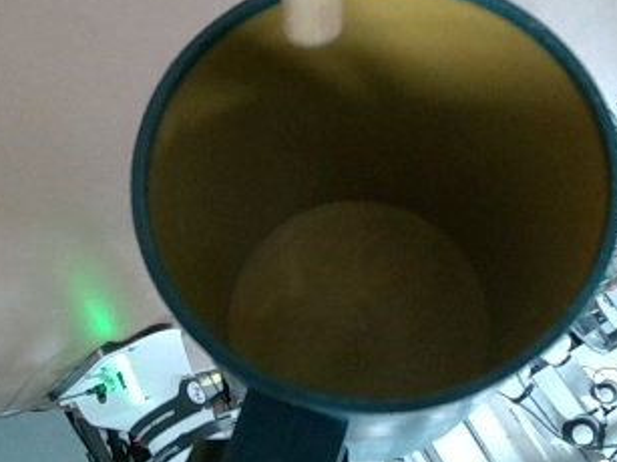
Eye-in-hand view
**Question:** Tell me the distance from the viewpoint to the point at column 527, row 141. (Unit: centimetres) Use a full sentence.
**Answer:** Along the camera's viewing axis, the point at column 527, row 141 is 14.4 cm out.

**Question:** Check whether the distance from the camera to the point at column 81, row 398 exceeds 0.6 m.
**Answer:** Yes

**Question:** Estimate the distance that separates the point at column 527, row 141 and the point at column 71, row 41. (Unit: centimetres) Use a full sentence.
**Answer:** The distance of the point at column 527, row 141 from the point at column 71, row 41 is about 45.2 cm.

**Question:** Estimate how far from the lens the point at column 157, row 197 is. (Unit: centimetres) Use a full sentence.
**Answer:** The estimated depth of the point at column 157, row 197 from the camera is 13.1 cm.

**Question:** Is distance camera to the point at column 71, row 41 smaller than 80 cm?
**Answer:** Yes

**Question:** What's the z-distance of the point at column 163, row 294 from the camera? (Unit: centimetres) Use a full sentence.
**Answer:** Seen from the camera, the point at column 163, row 294 lies at a depth of 11.9 cm.

